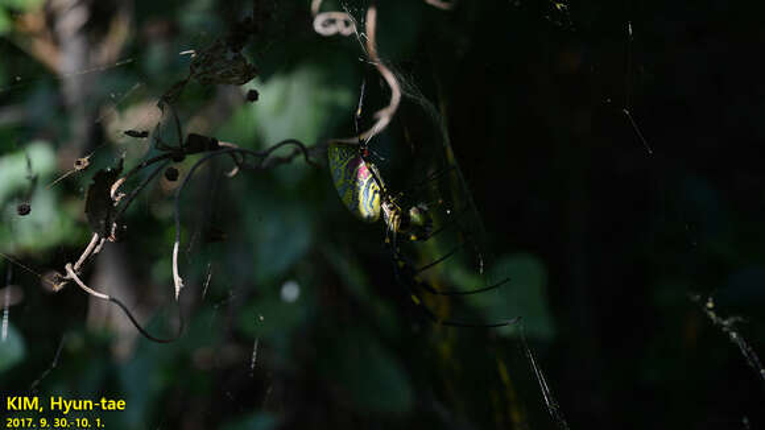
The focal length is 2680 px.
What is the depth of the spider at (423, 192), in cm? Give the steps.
Opposite edges: (407, 85), (506, 326)
Physical size ≈ 5.0 cm
Size in pixels = sqrt((506 - 407)^2 + (326 - 85)^2) = 261 px
Depth = focal length * physical size / size in pixels = 2680 * 5.0 / 261 = 51.3 cm
